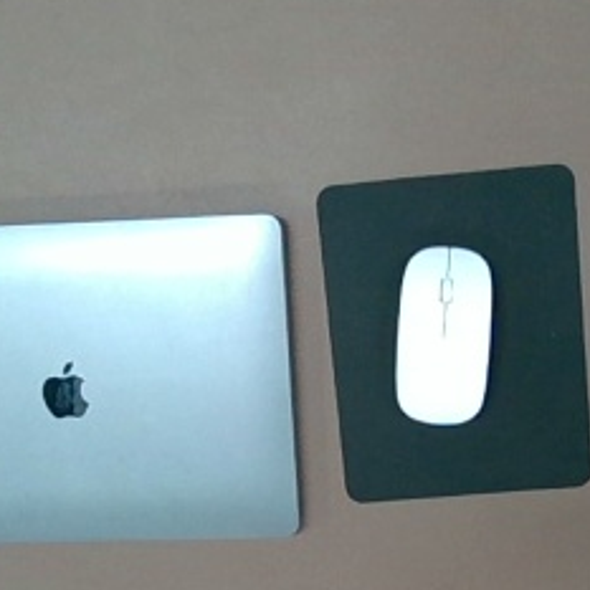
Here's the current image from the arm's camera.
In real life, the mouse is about 113 mm long.
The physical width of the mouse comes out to 58 mm.
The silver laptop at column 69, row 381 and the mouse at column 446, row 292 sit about 255 mm from each other.
